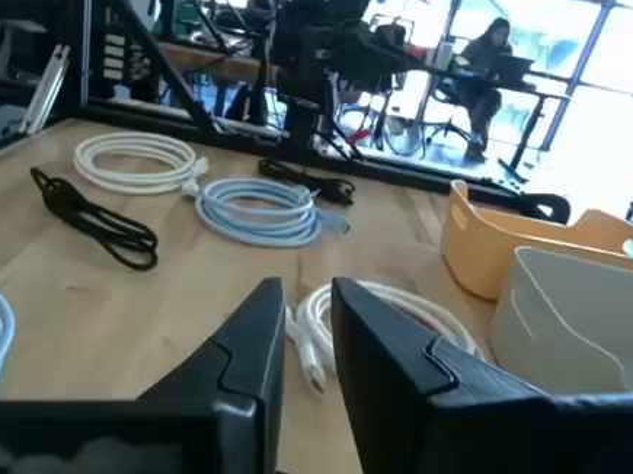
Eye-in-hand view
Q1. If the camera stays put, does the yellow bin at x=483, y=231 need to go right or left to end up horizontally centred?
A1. left

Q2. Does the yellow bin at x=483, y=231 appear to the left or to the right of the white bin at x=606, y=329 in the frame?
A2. left

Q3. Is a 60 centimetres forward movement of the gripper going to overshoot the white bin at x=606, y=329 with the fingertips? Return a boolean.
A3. true

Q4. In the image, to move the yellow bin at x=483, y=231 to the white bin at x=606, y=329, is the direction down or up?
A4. down

